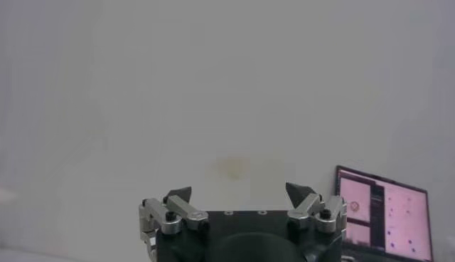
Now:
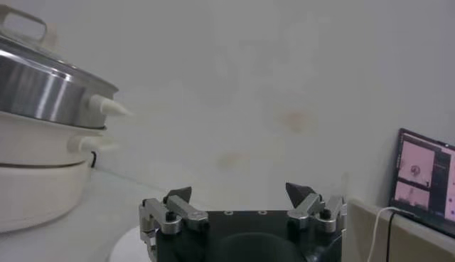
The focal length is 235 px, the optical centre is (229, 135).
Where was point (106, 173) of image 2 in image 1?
[11, 251]
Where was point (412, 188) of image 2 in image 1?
[353, 225]
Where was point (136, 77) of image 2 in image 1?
[54, 134]
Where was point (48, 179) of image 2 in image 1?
out of view
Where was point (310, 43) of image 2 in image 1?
[241, 89]
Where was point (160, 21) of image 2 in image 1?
[81, 73]
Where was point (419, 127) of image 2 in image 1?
[353, 162]
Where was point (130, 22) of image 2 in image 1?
[47, 75]
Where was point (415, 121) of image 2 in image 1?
[349, 157]
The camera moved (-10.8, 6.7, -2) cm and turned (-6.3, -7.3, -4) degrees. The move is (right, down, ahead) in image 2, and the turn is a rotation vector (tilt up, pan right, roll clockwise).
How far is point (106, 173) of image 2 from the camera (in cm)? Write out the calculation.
Match in image 1: (11, 251)
Lens distortion: small
Without the rotation = (11, 251) rotated by (6.3, 7.3, 4) degrees = (63, 199)
Parallax in x = 63 - 106 = -43 px
Pixels from centre = 63 - 229 = -166 px
Depth = (focal length × move right - pixels from centre × move ahead) / parallax = (235 × (-10.8) - (-166) × (-2)) / (-43) = (-2538 - 332) / (-43) = -2870 / (-43) = 66.7 cm
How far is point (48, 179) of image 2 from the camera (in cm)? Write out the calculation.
Match in image 1: out of view, so can't triangulate
Depth by eye ≈ 31.1 cm
